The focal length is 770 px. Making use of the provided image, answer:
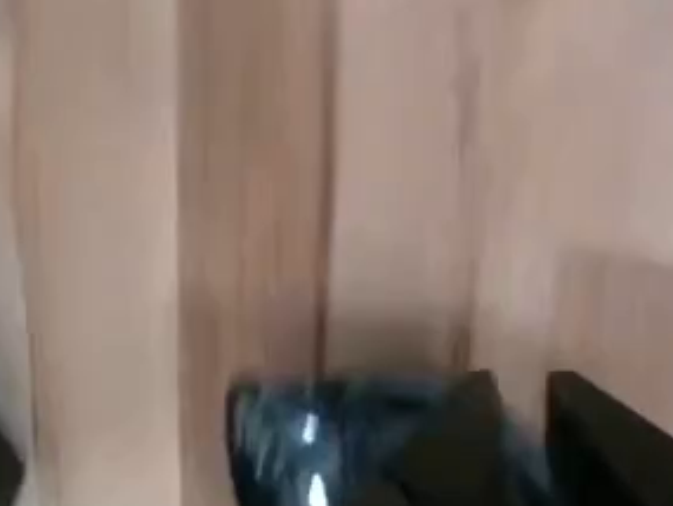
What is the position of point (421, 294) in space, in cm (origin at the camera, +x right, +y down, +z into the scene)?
(2.1, 1.0, 18.7)

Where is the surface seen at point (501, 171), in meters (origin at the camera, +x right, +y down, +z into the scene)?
(0.038, -0.019, 0.171)

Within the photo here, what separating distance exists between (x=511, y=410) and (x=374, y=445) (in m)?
0.039

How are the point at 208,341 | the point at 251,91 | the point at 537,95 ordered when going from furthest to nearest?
1. the point at 208,341
2. the point at 251,91
3. the point at 537,95

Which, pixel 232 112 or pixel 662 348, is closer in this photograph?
pixel 662 348

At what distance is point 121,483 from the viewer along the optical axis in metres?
0.243

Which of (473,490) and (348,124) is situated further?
(348,124)

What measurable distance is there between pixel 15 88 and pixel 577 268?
155mm

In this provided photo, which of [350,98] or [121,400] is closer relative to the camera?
[350,98]

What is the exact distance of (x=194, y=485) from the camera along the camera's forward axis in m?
0.232

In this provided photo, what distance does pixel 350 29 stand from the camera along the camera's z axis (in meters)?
0.177

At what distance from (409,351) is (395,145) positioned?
0.052 m

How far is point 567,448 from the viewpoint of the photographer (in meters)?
0.089

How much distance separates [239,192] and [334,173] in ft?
0.088

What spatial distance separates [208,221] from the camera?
0.675ft

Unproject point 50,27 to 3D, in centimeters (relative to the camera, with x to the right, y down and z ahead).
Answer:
(-7.2, -5.8, 20.9)

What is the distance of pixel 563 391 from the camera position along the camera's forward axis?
9.5cm

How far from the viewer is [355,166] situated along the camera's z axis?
0.185 m

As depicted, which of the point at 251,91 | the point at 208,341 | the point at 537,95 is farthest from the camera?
the point at 208,341

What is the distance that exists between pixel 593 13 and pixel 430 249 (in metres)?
0.065

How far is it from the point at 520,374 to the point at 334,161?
0.068 m

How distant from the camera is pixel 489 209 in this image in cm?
17.4

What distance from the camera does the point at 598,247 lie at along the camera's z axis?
0.545 feet
